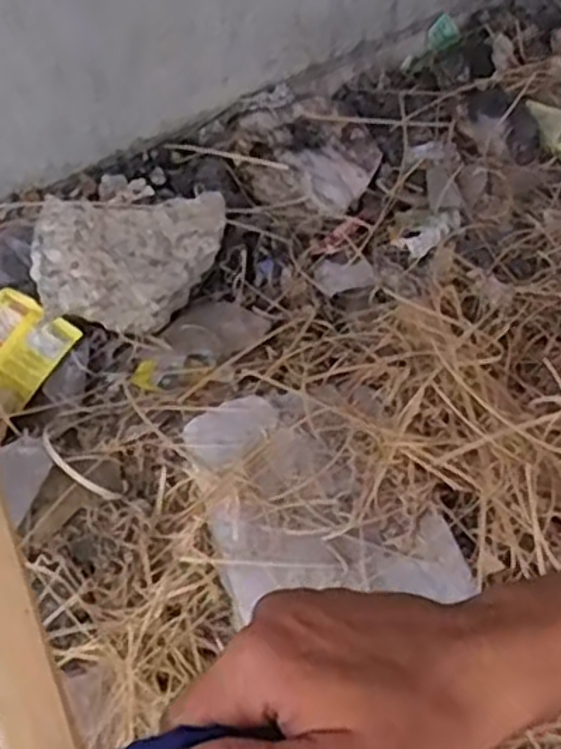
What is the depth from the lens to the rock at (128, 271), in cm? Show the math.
Edge pixels: (30, 250), (219, 250)
Physical size across the view ≈ 22.3 cm
Apparent size = 219 - 30 = 189 px
Focal length ≈ 880 px
Depth = focal length * physical size / apparent size = 880 * 22.3 / 189 = 103.8 cm
